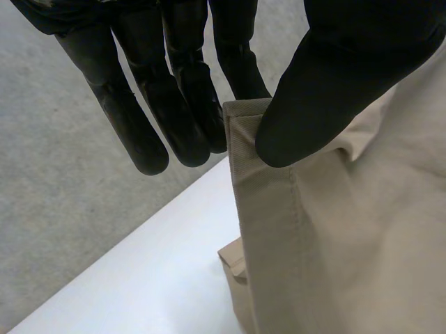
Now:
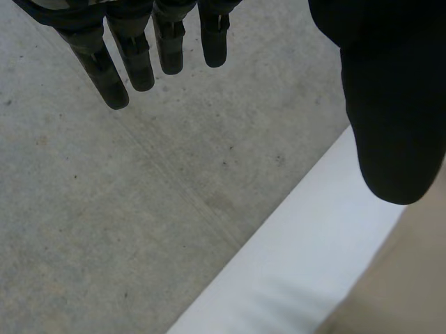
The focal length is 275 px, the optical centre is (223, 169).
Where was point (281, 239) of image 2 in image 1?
[218, 186]
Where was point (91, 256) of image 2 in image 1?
[66, 177]
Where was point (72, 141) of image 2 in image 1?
[54, 77]
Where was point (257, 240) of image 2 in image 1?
[200, 183]
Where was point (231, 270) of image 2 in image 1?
[177, 203]
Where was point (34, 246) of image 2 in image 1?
[17, 163]
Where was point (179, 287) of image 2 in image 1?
[135, 210]
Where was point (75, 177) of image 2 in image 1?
[55, 110]
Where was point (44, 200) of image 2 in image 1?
[26, 126]
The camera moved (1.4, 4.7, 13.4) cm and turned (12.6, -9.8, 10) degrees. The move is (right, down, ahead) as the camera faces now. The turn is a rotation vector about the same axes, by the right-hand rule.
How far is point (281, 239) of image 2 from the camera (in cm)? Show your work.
Match in image 1: (218, 186)
Lens distortion: small
Without the rotation = (218, 186) rotated by (-12.6, 9.8, -10) degrees = (275, 245)
Shift in x = 275 - 281 = -6 px, too small to triangulate
Depth ≈ 47.7 cm
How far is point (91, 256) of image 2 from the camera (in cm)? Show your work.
Match in image 1: (66, 177)
Lens distortion: small
Without the rotation = (66, 177) rotated by (-12.6, 9.8, -10) degrees = (127, 258)
Shift in x = 127 - 91 = 36 px
Pixels from centre = 127 - 223 = -96 px
Depth = (focal length * move right - pixels from centre * move ahead) / shift = (275 * 1.4 - (-96) * 13.4) / 36 = (385 - (-1286.4)) / 36 = 1671.4 / 36 = 46.4 cm
